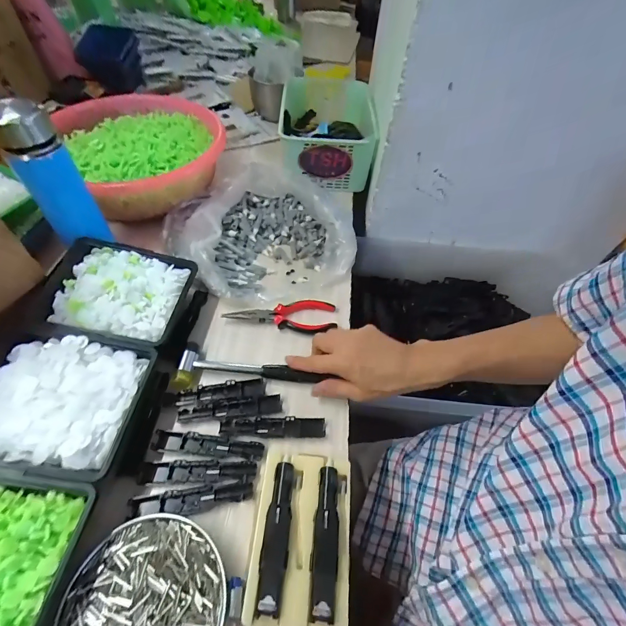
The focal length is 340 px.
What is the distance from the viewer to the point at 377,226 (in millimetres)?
693

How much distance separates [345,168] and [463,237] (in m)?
0.286

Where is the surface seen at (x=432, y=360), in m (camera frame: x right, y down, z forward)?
(0.130, 0.051, 0.369)

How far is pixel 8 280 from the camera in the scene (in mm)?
374

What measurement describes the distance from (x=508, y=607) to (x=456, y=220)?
0.599 m

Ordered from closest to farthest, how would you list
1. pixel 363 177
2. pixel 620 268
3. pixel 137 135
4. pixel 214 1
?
1. pixel 620 268
2. pixel 137 135
3. pixel 363 177
4. pixel 214 1

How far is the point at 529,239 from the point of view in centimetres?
70.8

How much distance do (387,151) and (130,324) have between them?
0.486 meters

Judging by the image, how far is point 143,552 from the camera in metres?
0.303

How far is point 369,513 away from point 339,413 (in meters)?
0.155

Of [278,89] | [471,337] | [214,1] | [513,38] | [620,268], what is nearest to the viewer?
[620,268]

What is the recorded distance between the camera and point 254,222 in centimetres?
60.4

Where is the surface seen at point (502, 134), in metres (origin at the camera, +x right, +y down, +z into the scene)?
(0.326, -0.307, 0.583)

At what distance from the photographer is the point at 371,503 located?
1.481ft

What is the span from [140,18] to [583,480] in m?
1.706

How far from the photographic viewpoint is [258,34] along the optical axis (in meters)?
1.191

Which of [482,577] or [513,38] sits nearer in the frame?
[482,577]

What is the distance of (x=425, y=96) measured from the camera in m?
0.507

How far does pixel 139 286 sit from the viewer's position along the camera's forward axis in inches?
17.42

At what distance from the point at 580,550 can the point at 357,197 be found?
2.059ft

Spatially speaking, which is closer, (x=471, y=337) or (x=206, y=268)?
(x=471, y=337)

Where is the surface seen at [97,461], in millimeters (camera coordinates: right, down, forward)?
(-209, 144, 328)

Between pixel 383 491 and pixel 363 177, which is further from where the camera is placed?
pixel 363 177
